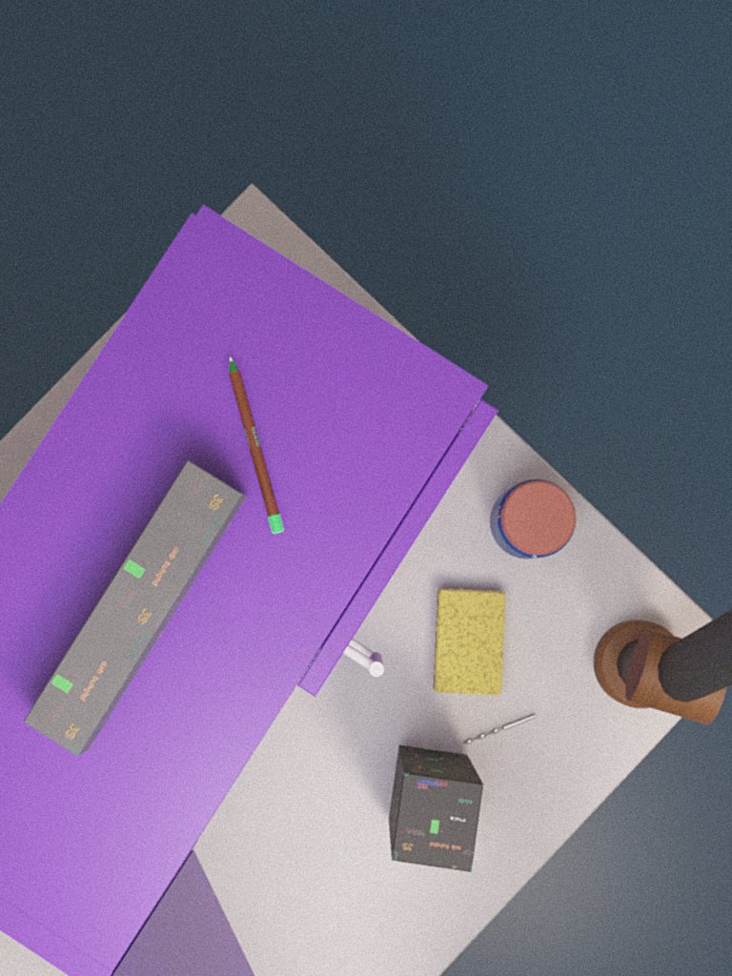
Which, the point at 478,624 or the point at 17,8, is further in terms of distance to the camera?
the point at 17,8

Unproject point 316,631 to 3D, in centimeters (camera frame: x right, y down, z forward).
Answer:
(-3.2, 9.4, 93.6)

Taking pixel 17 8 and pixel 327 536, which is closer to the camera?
pixel 327 536

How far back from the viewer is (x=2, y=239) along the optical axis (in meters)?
2.327

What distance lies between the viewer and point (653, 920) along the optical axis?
2.257 metres

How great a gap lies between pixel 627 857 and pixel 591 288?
91.0 cm

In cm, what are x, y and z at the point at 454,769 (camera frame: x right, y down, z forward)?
(7.7, 24.7, 125.7)

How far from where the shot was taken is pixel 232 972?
4.215 ft

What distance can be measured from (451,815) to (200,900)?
0.885 feet

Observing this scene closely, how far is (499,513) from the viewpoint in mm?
1313

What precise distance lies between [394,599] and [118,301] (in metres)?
1.096

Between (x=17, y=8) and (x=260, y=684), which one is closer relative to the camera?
(x=260, y=684)

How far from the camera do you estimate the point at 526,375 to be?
231.1 centimetres

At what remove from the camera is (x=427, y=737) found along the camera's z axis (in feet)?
4.559

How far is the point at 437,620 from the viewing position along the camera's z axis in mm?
1372

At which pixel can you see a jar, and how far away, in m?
(533, 519), 1.294 m

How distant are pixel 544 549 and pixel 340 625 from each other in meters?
0.399

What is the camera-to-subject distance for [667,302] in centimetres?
231.8
